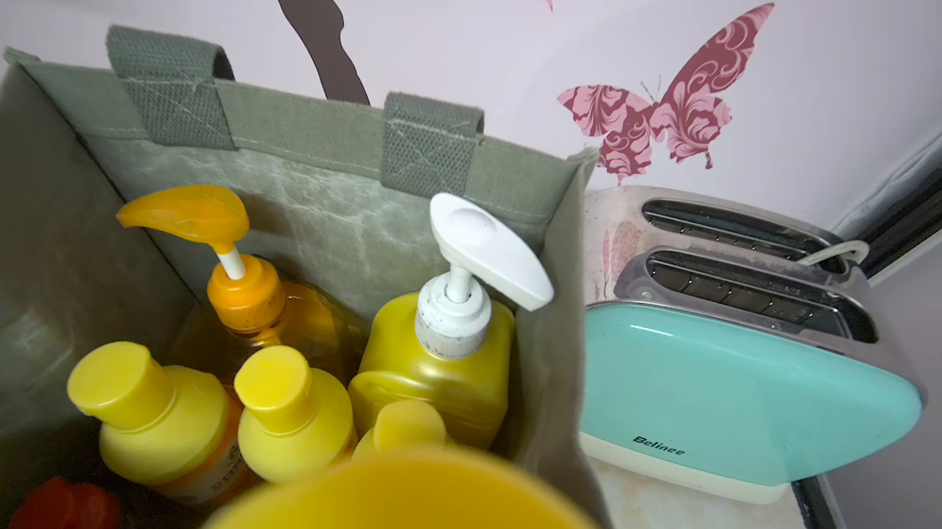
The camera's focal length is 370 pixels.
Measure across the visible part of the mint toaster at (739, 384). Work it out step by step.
True span ≈ 23.9 cm
Edge pixels: (719, 494), (772, 215)
Span in the image = √((772 − 719)² + (494 − 215)²) = 284 px
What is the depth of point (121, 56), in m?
0.152
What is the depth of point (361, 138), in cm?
16.6
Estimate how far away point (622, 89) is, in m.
0.382
